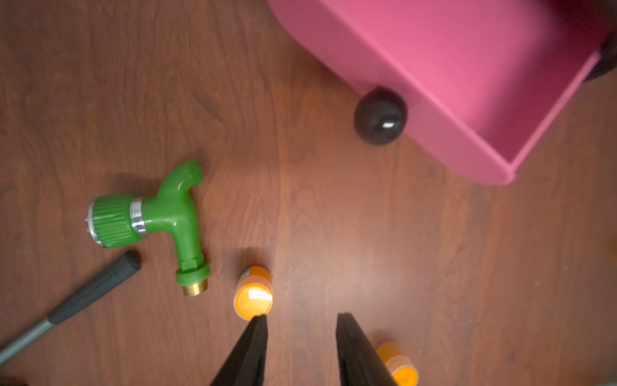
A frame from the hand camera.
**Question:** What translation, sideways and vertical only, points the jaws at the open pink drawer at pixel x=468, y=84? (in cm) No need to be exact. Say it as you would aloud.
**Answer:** Right by eleven centimetres, up by nine centimetres.

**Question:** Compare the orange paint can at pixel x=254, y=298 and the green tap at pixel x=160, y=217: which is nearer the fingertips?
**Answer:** The orange paint can.

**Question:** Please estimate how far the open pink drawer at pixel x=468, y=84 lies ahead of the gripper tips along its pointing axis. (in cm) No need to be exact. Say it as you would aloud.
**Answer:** Nine centimetres.

